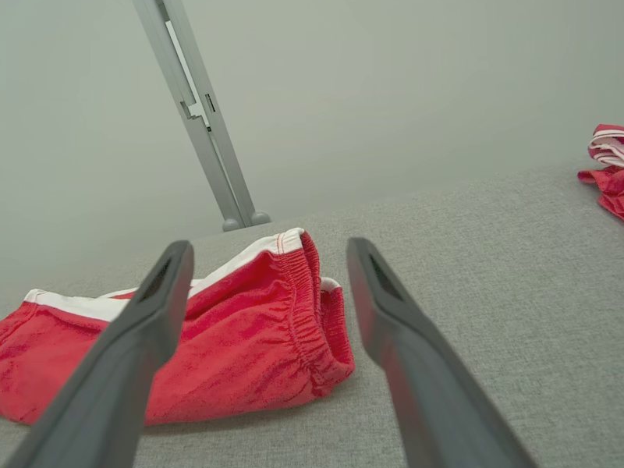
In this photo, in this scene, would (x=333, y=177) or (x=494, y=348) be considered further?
(x=333, y=177)

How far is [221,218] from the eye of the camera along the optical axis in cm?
82.8

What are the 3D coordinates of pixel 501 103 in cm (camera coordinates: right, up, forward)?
(32.9, 23.0, 71.6)

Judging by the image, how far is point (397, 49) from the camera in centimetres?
66.5

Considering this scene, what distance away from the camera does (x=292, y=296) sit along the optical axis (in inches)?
10.25

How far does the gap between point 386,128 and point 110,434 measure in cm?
73.0

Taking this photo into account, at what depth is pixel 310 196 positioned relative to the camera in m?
0.80

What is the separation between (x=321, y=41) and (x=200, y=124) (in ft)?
0.88

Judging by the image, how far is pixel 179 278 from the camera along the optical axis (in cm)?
9.4

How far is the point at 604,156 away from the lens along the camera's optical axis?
37.5cm

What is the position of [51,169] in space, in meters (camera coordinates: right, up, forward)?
(-0.562, 0.138, 0.755)

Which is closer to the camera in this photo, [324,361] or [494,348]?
[324,361]

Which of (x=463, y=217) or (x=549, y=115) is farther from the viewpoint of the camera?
(x=549, y=115)

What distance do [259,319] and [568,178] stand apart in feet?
1.11

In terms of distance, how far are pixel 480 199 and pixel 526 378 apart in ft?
0.71

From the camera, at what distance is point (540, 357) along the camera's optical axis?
23.6 cm

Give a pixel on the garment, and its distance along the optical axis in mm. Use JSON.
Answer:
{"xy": [224, 345], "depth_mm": 242}

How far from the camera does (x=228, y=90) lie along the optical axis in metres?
0.69
